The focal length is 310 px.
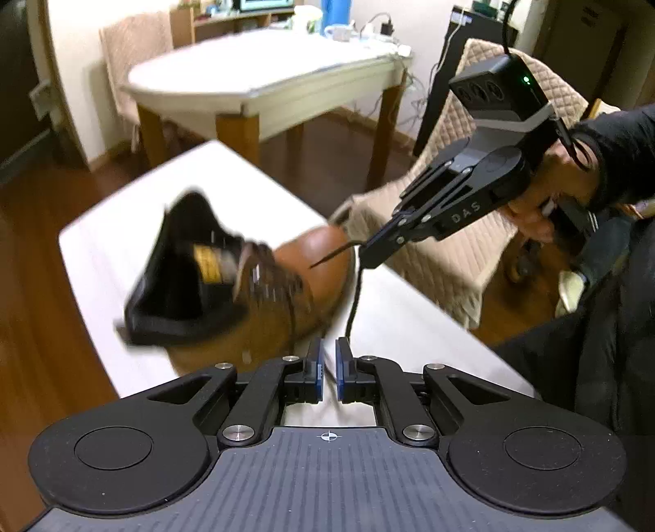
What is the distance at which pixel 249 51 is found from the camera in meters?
0.865

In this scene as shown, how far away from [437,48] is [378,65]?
0.740 meters

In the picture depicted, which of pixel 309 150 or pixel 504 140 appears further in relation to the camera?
pixel 309 150

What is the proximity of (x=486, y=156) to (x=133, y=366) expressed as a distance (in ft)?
1.453

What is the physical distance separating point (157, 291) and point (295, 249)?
0.177 metres

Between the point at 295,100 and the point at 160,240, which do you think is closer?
the point at 160,240

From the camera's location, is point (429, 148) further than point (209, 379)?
Yes

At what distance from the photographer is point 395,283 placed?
440mm

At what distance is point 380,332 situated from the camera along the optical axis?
390 millimetres

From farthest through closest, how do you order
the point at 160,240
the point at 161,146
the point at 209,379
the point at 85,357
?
the point at 161,146, the point at 85,357, the point at 160,240, the point at 209,379

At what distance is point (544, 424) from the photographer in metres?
0.055

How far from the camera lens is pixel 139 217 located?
476 mm

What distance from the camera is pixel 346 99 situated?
38.68 inches

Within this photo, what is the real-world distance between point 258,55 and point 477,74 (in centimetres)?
96.0

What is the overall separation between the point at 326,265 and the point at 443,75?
1.338 m

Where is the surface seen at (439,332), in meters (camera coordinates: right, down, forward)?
(0.152, 0.087, 0.396)

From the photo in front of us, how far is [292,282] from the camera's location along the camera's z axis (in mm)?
303

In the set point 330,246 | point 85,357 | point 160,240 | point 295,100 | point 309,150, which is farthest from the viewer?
point 309,150

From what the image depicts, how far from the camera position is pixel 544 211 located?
0.659ft

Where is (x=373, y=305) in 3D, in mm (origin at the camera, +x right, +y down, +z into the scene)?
(61, 51, 413)

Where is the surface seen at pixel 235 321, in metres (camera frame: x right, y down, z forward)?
(-0.072, 0.042, 0.229)

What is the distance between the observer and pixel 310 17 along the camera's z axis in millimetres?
1085

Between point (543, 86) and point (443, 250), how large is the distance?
2.048 ft
